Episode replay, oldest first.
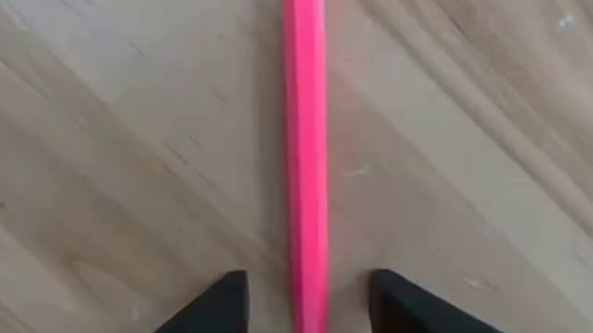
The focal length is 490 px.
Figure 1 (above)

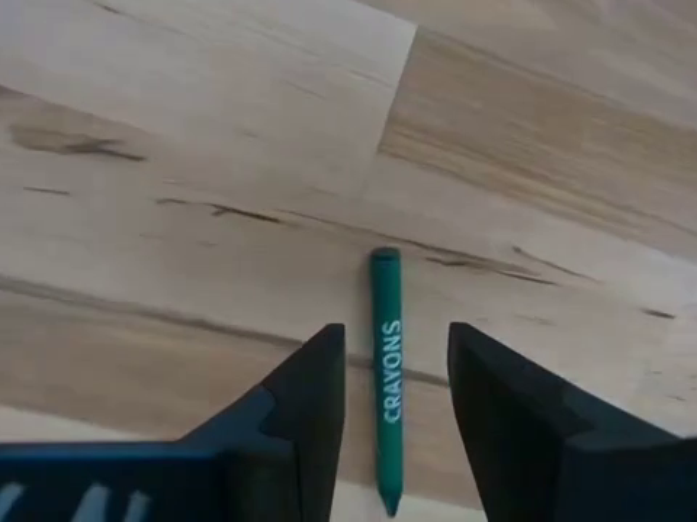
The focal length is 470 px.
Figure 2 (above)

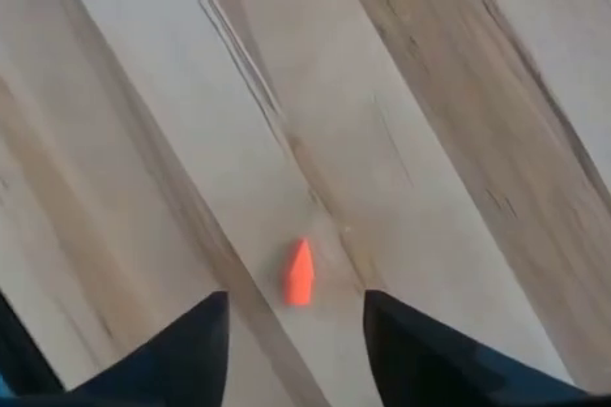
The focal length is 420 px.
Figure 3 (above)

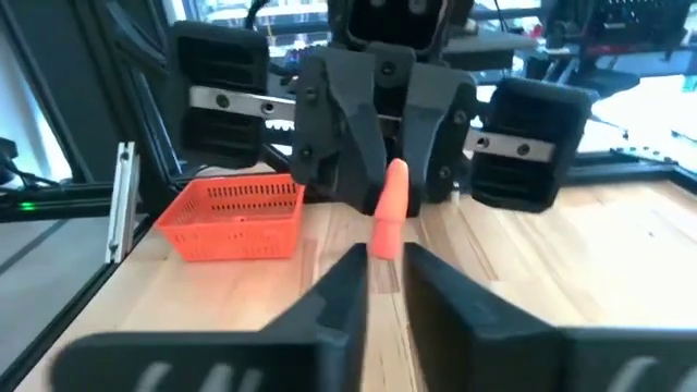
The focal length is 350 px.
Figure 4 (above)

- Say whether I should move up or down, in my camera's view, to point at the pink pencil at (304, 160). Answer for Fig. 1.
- up
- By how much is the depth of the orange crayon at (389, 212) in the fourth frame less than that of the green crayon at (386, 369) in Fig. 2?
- 20 millimetres
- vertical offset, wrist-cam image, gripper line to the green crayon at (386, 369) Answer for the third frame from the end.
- down by 20 millimetres
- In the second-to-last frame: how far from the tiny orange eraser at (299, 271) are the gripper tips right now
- 57 millimetres
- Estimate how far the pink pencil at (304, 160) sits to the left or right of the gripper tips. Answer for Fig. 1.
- left by 4 millimetres
